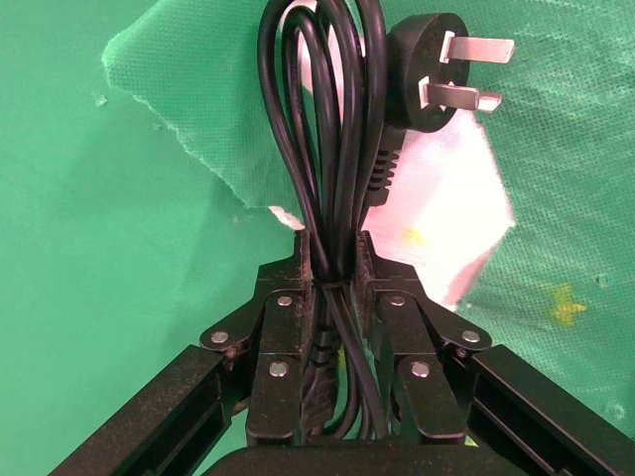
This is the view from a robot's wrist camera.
point (499, 194) camera depth (millimetres) ... 155
nearer to lens (point (74, 322) / point (276, 300)) ... point (276, 300)
point (368, 259) z distance from camera (millimetres) ... 145
depth at point (354, 115) (millimetres) ... 132
point (236, 354) distance from viewpoint (millimetres) ... 104
spatial distance point (354, 115) to point (74, 322) (millimetres) ... 213
point (507, 379) distance from viewpoint (millimetres) ... 94
